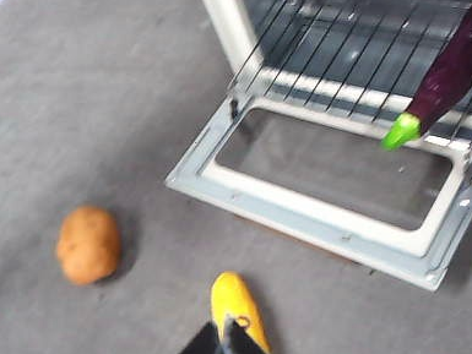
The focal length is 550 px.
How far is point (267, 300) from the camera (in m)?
0.527
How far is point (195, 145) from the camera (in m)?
0.592
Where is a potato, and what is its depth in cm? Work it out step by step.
Pixel: (87, 245)
Edge pixels: (88, 206), (88, 283)
Span in pixels = 283 - 206 = 77 px
Physical span ≈ 8.3 cm
Distance = focal length * physical span / span in pixels = 550 * 8.3 / 77 = 59.3 cm
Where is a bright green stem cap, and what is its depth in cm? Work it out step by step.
Pixel: (403, 131)
Edge pixels: (393, 149), (414, 117)
Span in pixels = sqrt((414 - 393)^2 + (149 - 117)^2) = 38 px
Physical span ≈ 3.2 cm
Distance = focal length * physical span / span in pixels = 550 * 3.2 / 38 = 46.3 cm
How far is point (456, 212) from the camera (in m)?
0.466
